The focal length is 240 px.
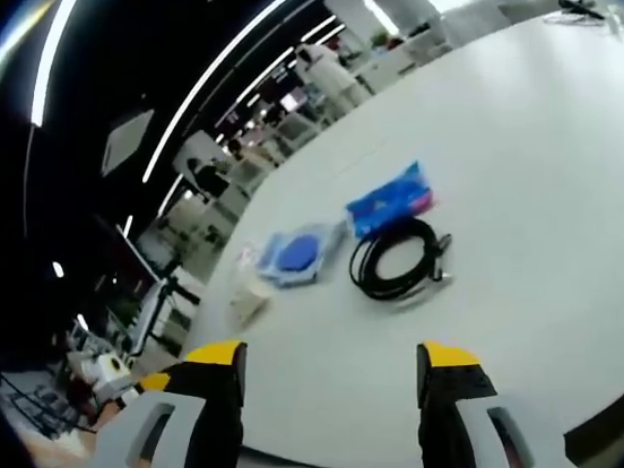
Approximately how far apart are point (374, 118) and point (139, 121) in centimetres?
329.3

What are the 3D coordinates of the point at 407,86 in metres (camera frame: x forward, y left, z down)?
(0.713, -0.346, -0.550)

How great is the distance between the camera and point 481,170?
0.251 metres

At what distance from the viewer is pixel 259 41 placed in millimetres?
3848

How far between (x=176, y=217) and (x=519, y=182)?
5.623 m

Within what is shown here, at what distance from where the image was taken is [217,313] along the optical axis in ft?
1.862

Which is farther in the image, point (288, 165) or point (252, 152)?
point (252, 152)

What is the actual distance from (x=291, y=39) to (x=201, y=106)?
102.49 inches

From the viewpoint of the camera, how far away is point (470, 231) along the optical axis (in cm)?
21.6

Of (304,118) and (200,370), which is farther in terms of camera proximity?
(304,118)

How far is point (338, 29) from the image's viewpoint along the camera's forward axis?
404.3 cm

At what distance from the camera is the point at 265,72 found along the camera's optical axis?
14.762 feet

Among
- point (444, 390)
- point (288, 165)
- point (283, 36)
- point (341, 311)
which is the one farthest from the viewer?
point (283, 36)

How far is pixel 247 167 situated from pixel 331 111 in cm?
133.6

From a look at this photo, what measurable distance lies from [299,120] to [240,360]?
9.458 ft

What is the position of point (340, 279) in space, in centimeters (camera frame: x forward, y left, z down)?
(32.4, -3.9, 6.3)

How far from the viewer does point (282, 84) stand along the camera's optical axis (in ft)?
9.539

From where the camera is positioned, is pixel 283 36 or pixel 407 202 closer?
pixel 407 202

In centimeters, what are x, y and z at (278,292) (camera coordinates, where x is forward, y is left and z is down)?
(42.0, 6.1, 10.5)

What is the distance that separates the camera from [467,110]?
35.3cm

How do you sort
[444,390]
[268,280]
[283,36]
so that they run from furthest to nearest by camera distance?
[283,36] > [268,280] > [444,390]

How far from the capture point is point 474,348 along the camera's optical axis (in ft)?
0.471

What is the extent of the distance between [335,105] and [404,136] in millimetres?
2527
